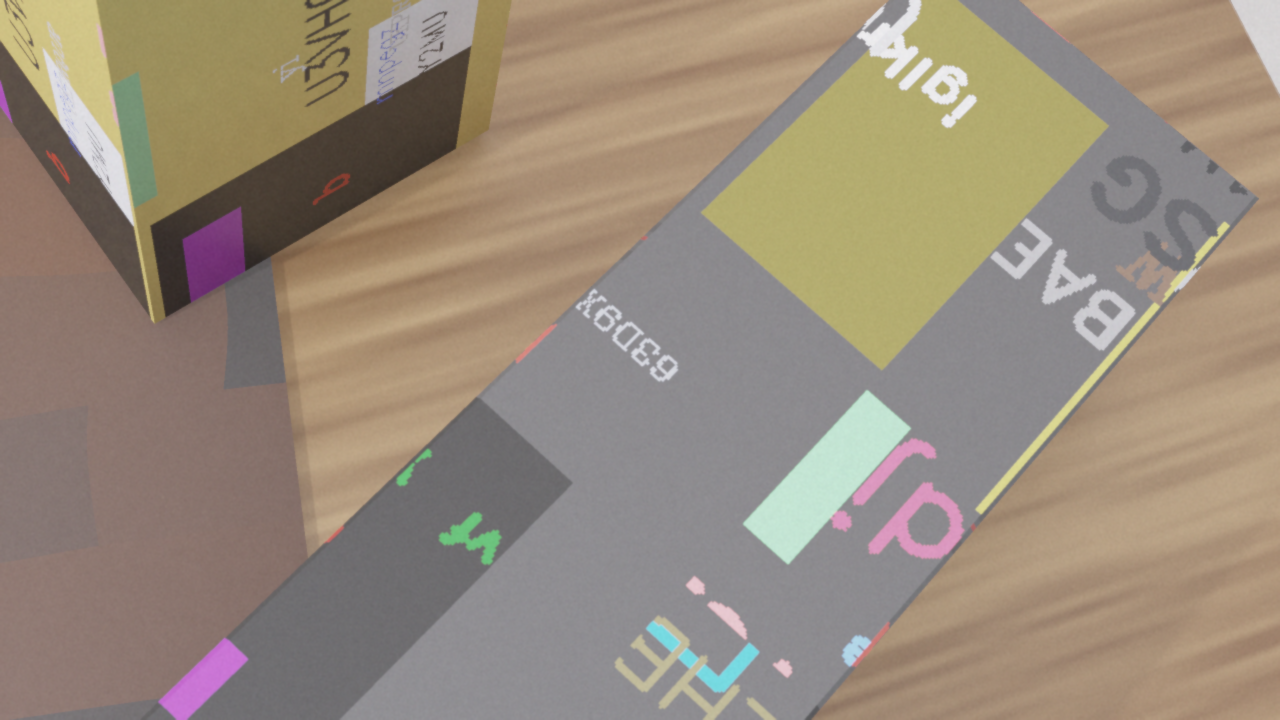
Which one is more distant from the lens: the point at x=807, y=573 or the point at x=61, y=203? The point at x=61, y=203 is further.
Estimate the distance between the camera and the point at x=15, y=9. Around 29.9cm.
Say the depth of the point at x=1273, y=8. Looks like 150.7cm.
If you measured from the camera, would the point at x=990, y=458 or the point at x=449, y=417 be closer? The nearer one is the point at x=990, y=458.
